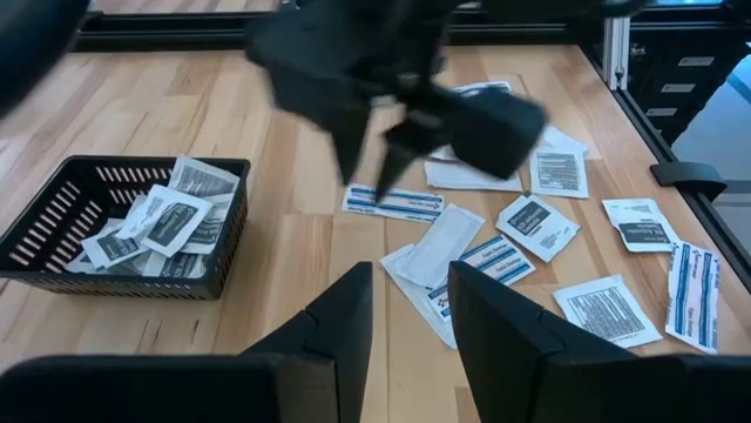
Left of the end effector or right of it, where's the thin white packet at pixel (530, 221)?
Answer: right
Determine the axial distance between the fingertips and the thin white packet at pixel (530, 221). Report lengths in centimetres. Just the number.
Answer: 20.9
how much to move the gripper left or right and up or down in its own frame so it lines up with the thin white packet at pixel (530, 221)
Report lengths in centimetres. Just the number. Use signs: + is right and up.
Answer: 12.1, -6.1
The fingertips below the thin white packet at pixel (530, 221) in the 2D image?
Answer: yes
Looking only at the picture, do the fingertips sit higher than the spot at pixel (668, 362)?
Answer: yes
